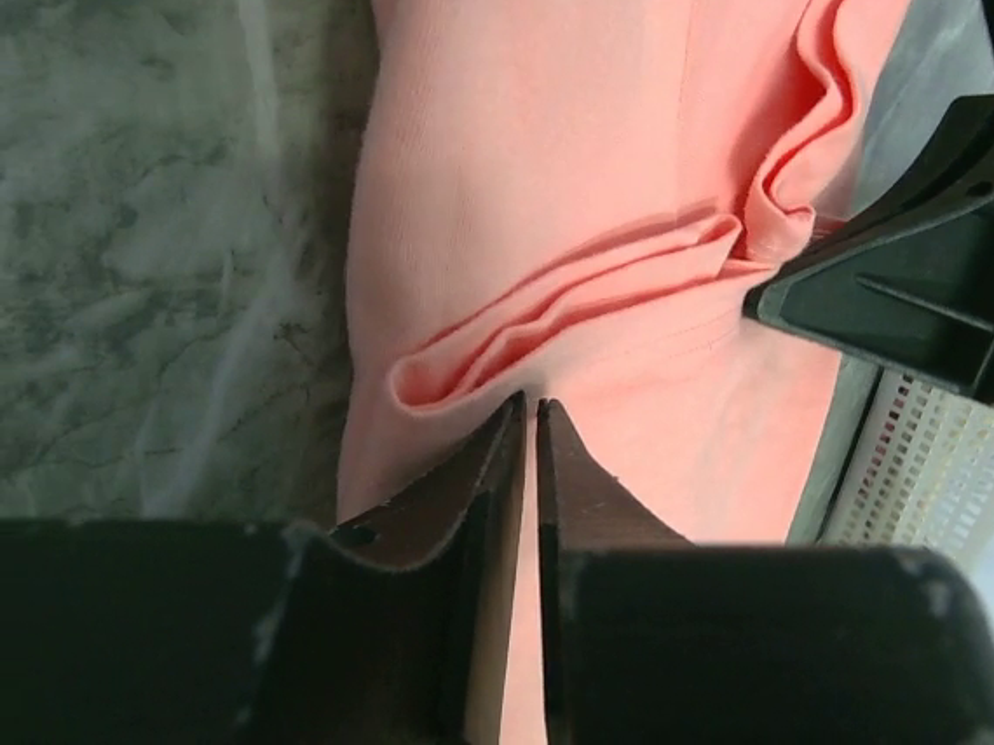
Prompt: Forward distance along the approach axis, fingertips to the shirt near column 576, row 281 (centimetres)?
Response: Estimated 1.4 centimetres.

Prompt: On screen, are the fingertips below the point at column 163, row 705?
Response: No.

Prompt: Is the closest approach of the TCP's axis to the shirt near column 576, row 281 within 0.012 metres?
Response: No.

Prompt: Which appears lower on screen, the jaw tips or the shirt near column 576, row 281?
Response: The jaw tips are lower in the picture.

